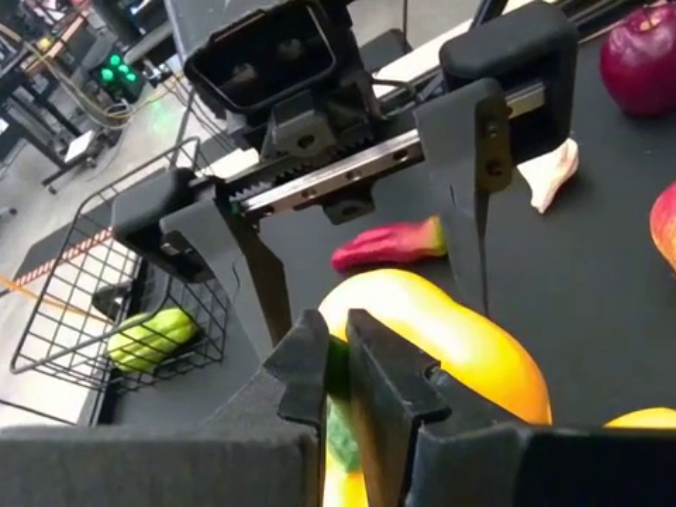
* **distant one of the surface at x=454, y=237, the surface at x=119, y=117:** the surface at x=119, y=117
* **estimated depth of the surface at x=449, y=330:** 11.1 centimeters
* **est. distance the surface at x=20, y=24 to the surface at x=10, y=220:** 181.8 centimeters
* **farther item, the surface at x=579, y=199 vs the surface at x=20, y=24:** the surface at x=20, y=24
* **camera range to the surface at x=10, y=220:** 425.4 centimeters
